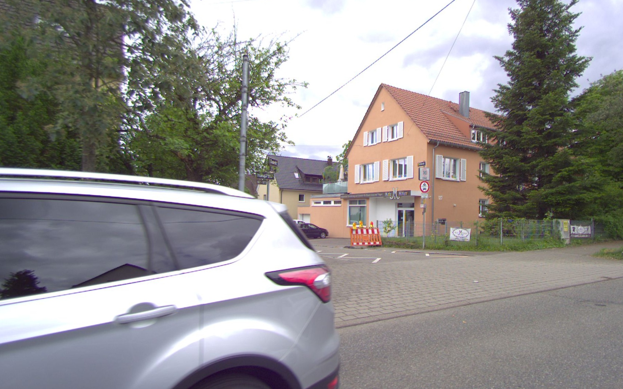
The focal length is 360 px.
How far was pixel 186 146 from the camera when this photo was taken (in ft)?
26.1

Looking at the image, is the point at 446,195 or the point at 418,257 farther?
the point at 446,195

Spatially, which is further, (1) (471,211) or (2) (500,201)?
(1) (471,211)

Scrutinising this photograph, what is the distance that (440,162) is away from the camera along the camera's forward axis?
2592cm

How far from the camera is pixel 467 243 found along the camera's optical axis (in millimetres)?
15454

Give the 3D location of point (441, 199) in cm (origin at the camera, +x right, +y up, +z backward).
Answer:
(956, -39, -2611)

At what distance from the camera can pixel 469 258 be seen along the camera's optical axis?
450 inches

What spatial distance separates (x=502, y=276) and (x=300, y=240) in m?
7.79

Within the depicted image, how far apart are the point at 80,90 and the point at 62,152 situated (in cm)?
515

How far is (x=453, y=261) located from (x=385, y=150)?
1916cm

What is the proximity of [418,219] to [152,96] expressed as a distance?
23.3 m

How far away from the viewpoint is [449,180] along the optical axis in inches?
1046

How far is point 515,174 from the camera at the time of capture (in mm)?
19930

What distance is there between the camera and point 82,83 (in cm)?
416

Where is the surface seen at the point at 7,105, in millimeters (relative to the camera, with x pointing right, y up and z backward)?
(-5935, 1679, -7409)

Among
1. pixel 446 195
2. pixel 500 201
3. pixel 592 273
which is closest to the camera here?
pixel 592 273

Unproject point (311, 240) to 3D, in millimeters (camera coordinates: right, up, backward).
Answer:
(2, -275, -2256)

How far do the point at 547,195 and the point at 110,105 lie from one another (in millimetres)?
19535

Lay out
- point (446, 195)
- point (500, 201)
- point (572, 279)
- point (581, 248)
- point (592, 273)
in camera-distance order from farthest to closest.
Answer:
point (446, 195) → point (500, 201) → point (581, 248) → point (592, 273) → point (572, 279)

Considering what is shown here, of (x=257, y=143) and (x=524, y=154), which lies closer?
(x=257, y=143)

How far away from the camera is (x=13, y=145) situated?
6.89m

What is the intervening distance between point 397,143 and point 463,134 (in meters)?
5.39

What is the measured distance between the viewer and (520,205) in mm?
18708
